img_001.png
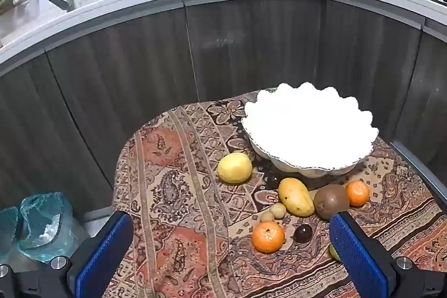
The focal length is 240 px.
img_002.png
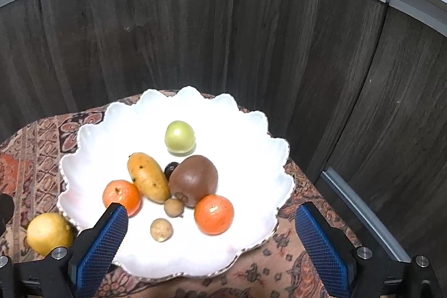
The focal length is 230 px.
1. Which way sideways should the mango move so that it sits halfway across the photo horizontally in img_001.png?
left
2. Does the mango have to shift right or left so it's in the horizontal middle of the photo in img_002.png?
right
